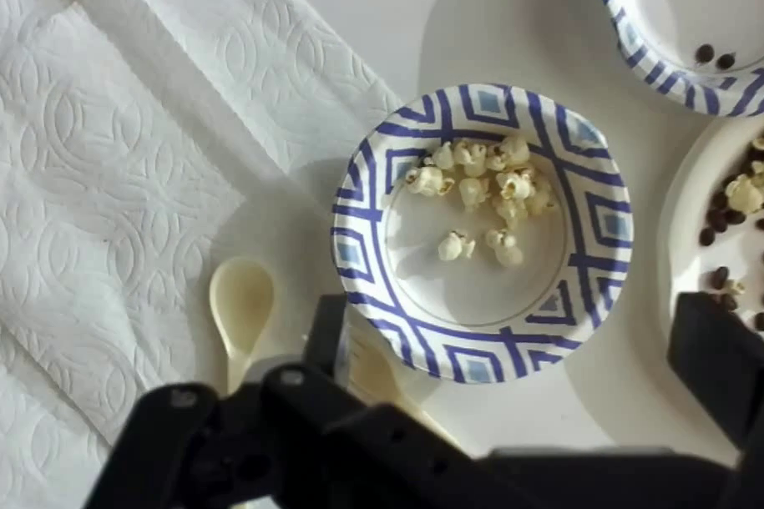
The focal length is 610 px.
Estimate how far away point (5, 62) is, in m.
0.336
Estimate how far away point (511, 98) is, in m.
0.302
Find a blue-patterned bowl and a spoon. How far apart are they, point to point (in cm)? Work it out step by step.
Blue-patterned bowl: at (481, 320), depth ~ 33.7 cm
Spoon: at (244, 287), depth ~ 34.0 cm
Difference in the image plane ~ 13.3 cm
Depth difference = 34.0 - 33.7 = 0.3 cm
Straight-line distance = sqrt(difference in the image plane**2 + depth difference**2) = sqrt(13.3**2 + 0.3**2) = 13.3 cm
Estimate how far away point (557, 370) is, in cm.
34.1
